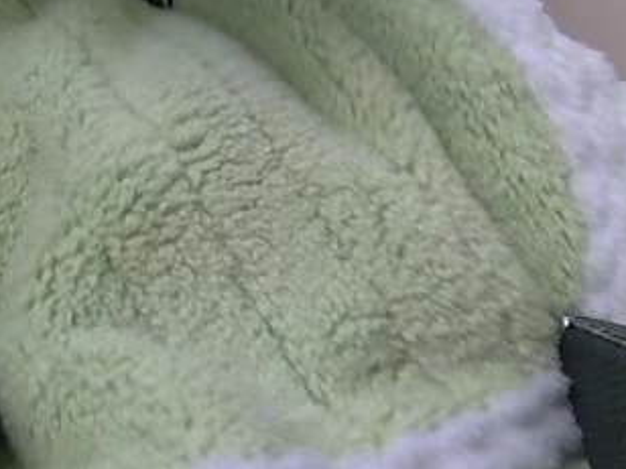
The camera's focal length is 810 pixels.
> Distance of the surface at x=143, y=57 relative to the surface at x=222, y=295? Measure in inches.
1.5 inches
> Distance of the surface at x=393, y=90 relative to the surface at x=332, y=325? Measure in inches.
1.5 inches
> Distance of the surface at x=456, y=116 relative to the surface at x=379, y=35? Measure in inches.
0.6 inches
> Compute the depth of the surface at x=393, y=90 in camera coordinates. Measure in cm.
11.0 centimeters
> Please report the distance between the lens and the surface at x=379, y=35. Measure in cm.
11.4 centimeters
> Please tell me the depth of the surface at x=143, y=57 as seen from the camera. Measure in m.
0.108 meters
